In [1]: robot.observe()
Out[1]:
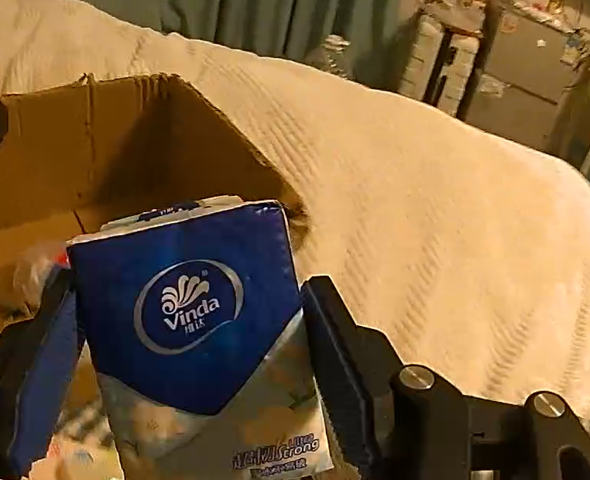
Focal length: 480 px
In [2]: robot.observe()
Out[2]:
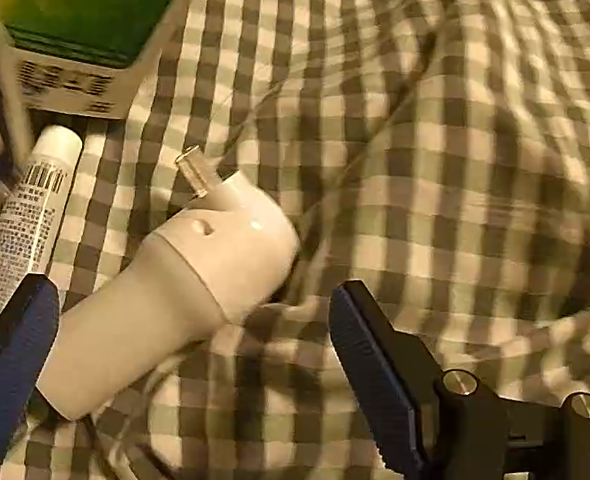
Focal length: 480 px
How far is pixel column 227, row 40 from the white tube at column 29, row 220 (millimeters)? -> Around 130 millimetres.
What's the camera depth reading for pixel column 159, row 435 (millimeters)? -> I'd say 136 millimetres.
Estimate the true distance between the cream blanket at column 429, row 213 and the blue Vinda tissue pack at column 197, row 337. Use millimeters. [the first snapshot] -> I get 493 millimetres.
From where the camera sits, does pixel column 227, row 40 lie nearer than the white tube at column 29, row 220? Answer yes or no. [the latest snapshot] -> No
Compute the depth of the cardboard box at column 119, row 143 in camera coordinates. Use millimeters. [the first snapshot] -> About 448 millimetres from the camera.
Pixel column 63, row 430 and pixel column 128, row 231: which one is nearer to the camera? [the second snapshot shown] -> Looks like pixel column 63, row 430.
